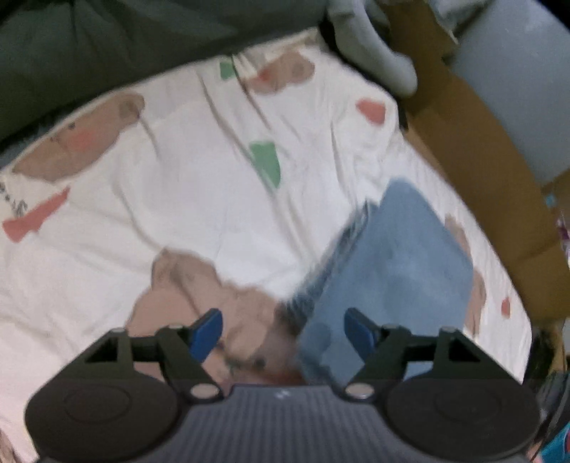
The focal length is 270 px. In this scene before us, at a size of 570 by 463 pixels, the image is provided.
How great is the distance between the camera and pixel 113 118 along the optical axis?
0.27 metres

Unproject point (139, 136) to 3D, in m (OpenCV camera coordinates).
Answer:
(-0.181, -0.148, 0.280)

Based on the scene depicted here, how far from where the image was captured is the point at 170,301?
0.23 meters

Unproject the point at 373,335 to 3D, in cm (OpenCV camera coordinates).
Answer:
(3.8, 3.4, 9.8)

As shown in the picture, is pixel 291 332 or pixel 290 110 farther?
pixel 290 110

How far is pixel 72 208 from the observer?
0.22 metres

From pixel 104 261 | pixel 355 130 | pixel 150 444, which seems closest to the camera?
pixel 150 444

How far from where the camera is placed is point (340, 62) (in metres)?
0.43

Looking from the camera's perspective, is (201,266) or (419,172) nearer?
(201,266)

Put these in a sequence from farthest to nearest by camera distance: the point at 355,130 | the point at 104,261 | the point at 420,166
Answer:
the point at 420,166 > the point at 355,130 > the point at 104,261

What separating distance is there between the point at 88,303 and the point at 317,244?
26.3cm

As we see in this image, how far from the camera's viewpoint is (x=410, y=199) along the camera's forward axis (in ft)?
1.00

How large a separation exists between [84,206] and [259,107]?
282 mm

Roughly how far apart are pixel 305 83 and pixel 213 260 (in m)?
0.35

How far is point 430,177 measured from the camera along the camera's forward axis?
0.49m

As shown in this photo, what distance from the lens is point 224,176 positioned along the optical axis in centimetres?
29.9

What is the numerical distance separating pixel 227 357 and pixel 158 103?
34.6 cm

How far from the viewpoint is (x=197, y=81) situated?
1.132 ft

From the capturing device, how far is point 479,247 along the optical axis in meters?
0.49

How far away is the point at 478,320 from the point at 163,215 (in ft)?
1.87

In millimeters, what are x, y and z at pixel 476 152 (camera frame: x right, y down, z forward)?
(512, -257, 508)

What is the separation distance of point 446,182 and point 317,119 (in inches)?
17.00
